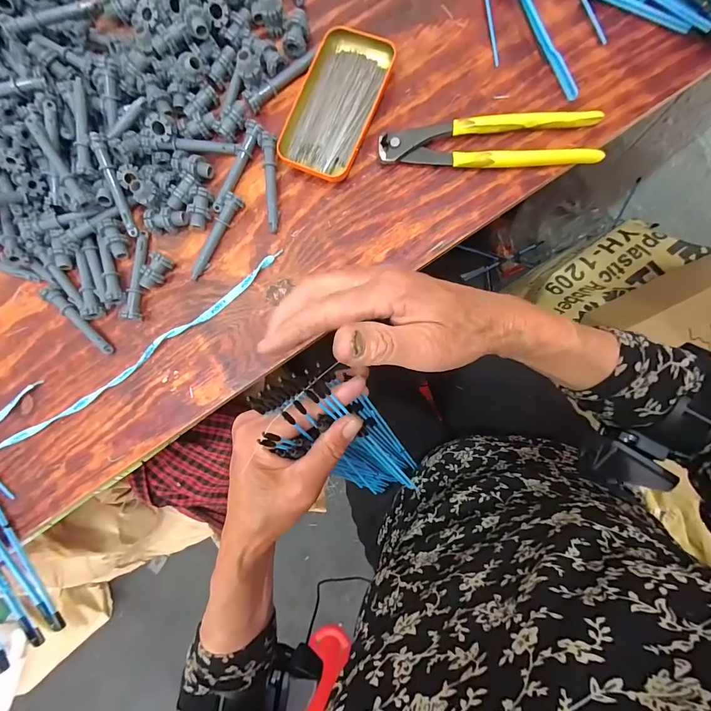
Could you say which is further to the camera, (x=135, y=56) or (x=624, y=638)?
(x=135, y=56)

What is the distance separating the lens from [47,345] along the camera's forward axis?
408 mm

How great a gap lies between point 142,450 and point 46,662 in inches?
49.11

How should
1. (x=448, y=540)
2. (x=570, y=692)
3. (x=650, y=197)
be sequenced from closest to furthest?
(x=570, y=692)
(x=448, y=540)
(x=650, y=197)

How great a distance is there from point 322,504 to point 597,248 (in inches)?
31.52

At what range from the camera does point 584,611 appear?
17.9cm

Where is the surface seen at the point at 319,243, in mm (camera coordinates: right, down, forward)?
(-37, -114, 376)

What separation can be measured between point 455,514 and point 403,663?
0.153 metres

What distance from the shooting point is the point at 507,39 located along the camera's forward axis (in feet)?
1.217

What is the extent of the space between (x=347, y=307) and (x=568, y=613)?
0.191 metres

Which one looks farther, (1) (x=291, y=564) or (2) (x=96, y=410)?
(1) (x=291, y=564)

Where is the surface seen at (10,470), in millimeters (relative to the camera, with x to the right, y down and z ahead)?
(-377, 126, 404)

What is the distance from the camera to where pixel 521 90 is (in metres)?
0.365

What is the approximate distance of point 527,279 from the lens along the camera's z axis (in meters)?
0.933

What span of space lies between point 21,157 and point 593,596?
1.946 ft

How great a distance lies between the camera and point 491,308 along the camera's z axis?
229mm

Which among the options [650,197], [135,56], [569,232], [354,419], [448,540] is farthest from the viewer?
[569,232]

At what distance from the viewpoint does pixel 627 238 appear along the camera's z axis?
718 mm

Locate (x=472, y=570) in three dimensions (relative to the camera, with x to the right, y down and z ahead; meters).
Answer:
(0.079, 0.144, 0.247)

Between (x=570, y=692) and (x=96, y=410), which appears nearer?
(x=570, y=692)

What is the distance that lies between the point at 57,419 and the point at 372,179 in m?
0.422

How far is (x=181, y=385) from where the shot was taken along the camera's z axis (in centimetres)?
38.4

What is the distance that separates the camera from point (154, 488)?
66.4 centimetres
